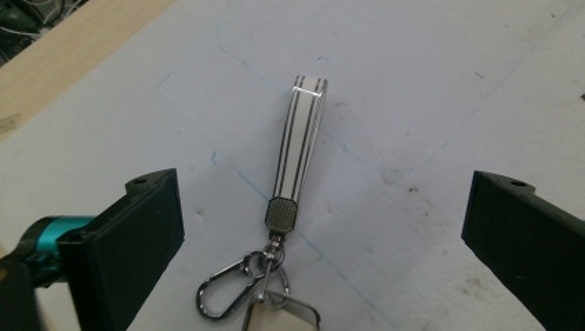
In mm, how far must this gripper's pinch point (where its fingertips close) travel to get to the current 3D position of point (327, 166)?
62

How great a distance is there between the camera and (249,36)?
0.21m

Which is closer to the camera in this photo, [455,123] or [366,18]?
[455,123]

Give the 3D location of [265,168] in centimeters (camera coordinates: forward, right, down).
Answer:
(17.7, -1.6, 0.2)

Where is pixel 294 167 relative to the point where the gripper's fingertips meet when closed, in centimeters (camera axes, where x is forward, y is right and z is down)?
(4.9, -0.9, -0.6)

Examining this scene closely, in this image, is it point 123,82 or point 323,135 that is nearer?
point 323,135

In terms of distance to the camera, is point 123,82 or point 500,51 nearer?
point 500,51

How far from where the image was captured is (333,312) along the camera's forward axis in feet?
0.50

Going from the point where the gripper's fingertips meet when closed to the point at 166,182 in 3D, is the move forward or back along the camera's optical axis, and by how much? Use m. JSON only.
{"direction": "back", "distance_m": 0.028}

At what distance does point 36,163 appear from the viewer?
19.5 cm

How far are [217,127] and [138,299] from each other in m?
0.13

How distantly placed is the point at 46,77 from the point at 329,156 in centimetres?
23.5

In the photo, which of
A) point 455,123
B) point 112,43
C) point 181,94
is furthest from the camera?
point 112,43

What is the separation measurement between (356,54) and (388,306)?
15.0cm

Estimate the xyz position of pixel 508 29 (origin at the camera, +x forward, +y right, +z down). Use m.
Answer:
(0.188, 0.137, -0.086)

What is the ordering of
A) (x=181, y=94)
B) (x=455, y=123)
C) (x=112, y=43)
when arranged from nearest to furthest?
(x=455, y=123), (x=181, y=94), (x=112, y=43)

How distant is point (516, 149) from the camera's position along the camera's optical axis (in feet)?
0.55

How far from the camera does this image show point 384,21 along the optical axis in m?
0.20

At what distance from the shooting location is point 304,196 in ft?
0.56

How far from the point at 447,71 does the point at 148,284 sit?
193mm

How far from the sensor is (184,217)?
0.17 m

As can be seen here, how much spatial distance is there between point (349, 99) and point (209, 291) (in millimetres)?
137

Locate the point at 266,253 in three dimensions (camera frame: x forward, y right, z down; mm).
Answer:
(159, -14, 46)

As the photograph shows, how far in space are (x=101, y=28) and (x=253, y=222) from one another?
21.3 centimetres

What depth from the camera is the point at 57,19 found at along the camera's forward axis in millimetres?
1037

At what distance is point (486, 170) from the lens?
0.541ft

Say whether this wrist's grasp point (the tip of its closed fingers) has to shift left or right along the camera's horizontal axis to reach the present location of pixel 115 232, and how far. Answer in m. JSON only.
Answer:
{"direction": "left", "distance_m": 0.047}
